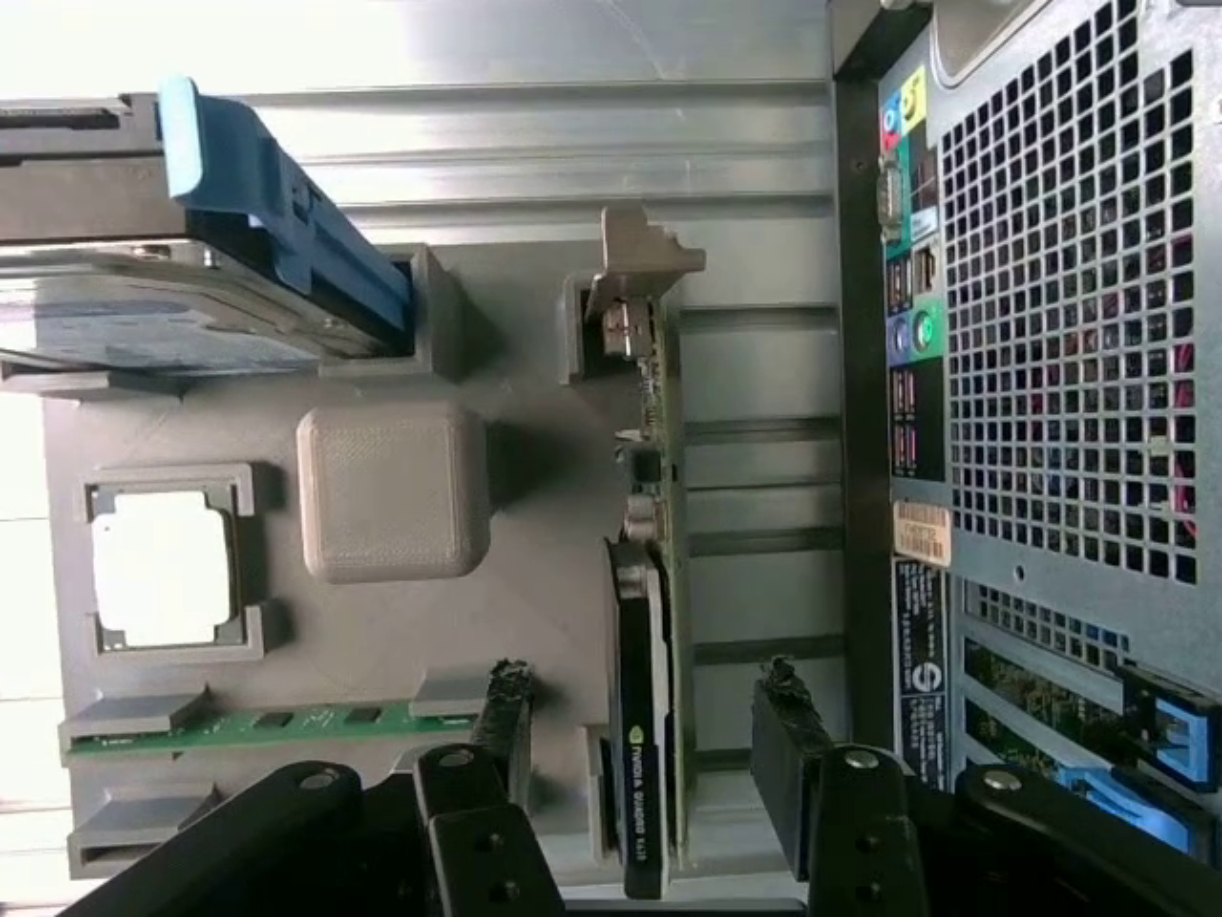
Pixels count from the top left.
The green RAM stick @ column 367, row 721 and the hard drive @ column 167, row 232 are 18.1 centimeters apart.
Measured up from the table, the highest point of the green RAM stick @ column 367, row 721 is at 2.3 centimeters.
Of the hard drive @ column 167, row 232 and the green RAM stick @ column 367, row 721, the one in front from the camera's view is the hard drive.
